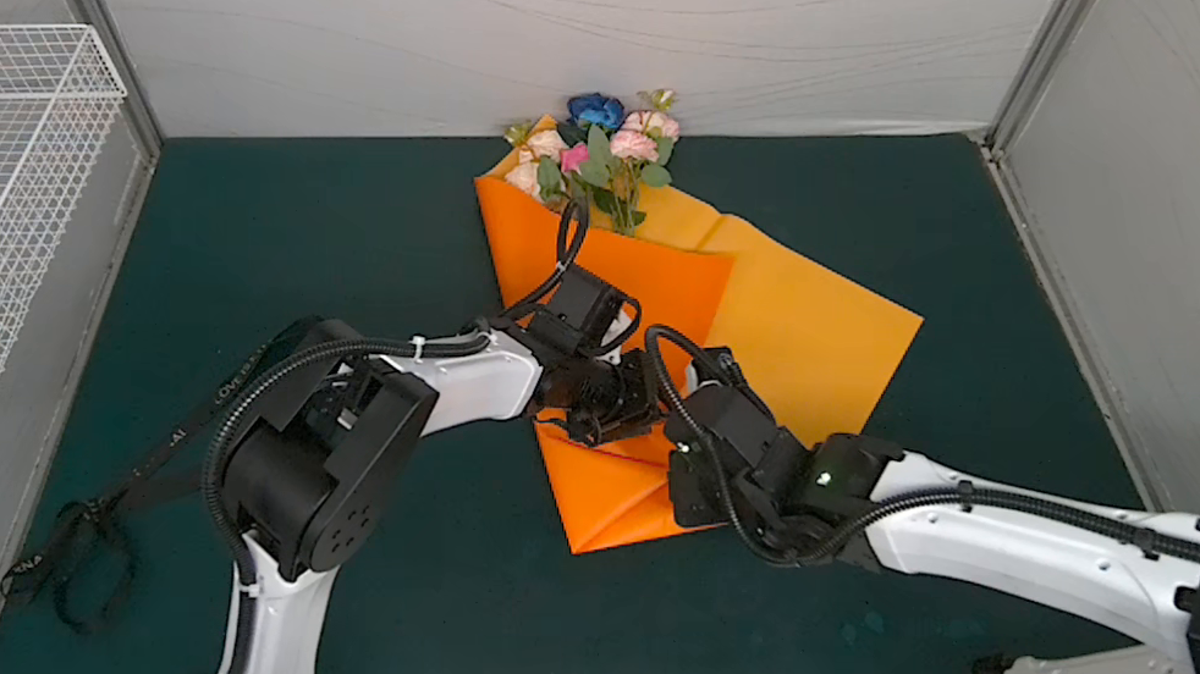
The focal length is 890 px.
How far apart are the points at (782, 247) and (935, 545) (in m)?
0.618
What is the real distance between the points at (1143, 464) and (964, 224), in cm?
34.0
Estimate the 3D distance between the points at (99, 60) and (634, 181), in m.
0.641
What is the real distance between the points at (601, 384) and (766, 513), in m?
0.247
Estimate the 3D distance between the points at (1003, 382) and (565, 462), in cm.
50.9
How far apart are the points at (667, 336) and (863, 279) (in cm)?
48.3
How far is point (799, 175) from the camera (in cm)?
120.7
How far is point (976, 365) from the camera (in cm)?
101.9
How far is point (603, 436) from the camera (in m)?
0.872
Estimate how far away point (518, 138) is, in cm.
119.5
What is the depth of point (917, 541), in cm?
55.2
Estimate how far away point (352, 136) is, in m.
1.248
